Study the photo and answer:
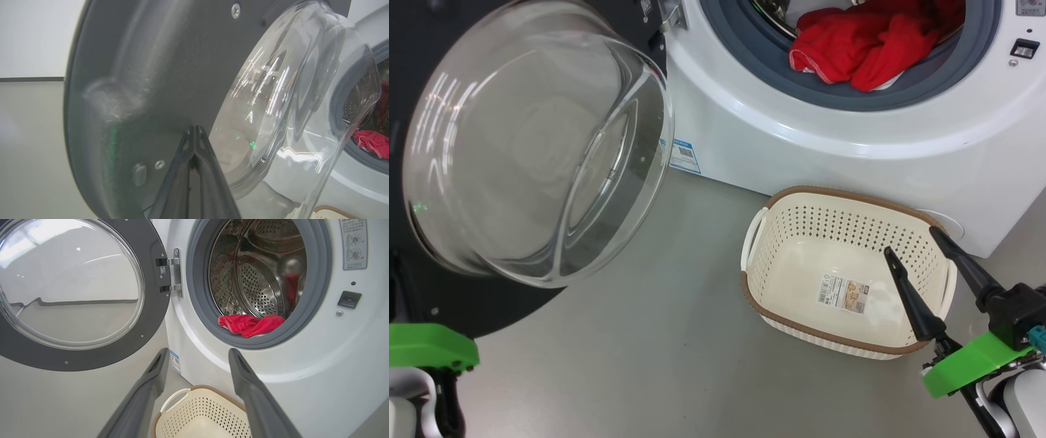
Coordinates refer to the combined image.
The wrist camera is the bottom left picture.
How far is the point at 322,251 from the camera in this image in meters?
0.211

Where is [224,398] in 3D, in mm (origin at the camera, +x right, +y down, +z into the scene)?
(98, 184, 471)

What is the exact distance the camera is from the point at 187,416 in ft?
1.715

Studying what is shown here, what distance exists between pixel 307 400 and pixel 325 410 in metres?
0.032

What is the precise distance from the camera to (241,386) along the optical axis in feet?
0.268

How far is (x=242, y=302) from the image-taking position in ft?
2.522

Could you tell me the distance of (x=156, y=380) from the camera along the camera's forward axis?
81 mm

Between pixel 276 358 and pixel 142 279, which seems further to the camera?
pixel 142 279

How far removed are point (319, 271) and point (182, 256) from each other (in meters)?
0.344

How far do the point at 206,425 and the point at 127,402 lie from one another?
55.2cm

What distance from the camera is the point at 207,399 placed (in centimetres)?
52.3

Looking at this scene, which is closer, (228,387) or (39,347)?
(39,347)

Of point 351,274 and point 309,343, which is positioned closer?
point 351,274

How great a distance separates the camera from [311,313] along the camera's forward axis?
0.253m

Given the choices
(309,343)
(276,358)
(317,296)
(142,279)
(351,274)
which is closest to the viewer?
(351,274)

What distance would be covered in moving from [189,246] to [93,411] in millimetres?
688

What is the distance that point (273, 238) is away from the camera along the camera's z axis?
0.560 meters

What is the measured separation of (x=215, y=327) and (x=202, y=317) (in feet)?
0.179

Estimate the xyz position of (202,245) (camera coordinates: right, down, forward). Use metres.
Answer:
(0.024, -0.261, 0.405)

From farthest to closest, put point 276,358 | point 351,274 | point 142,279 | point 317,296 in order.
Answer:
point 142,279 > point 276,358 > point 317,296 > point 351,274

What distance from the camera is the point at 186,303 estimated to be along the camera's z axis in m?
0.504

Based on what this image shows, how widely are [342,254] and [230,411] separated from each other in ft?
1.474

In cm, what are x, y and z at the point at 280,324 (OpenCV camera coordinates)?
(21.0, -4.0, 35.8)
